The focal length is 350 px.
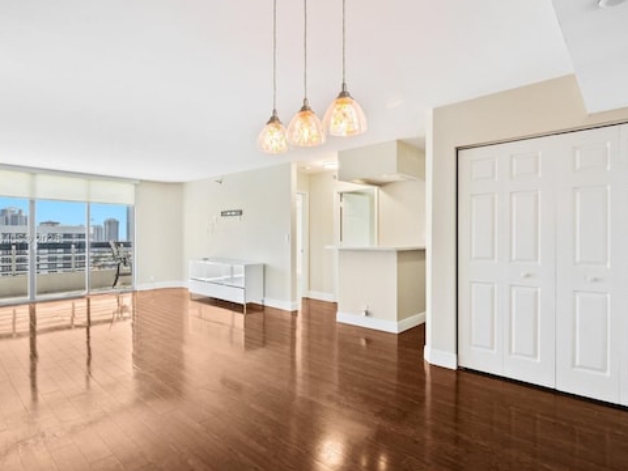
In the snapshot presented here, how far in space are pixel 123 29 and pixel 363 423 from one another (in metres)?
3.07

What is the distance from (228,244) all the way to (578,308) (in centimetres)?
610

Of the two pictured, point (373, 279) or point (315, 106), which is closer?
point (315, 106)

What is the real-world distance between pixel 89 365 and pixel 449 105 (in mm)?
4424

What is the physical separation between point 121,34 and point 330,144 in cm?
308

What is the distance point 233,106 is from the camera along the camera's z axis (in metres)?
3.55

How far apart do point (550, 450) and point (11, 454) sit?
10.6ft

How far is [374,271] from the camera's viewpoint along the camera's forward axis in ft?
16.2

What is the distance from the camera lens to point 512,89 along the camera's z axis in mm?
3106

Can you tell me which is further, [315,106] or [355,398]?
[315,106]

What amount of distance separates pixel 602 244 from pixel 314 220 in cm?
507

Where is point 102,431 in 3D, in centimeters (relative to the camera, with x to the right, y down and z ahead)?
(-141, 130, 228)

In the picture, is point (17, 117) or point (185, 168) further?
point (185, 168)

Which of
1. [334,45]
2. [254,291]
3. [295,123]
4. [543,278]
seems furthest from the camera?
[254,291]

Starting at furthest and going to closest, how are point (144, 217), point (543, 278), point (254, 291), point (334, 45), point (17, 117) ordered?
point (144, 217)
point (254, 291)
point (17, 117)
point (543, 278)
point (334, 45)

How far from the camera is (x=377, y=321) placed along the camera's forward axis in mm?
4866

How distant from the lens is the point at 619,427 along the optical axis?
94.1 inches

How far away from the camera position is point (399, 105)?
137 inches

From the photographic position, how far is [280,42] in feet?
7.70

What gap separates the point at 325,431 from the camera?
7.56 feet

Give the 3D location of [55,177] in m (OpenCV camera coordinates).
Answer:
(-5.21, -1.17, 6.95)

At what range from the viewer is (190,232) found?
28.2 feet

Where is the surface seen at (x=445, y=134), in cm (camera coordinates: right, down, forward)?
(132, -101, 349)
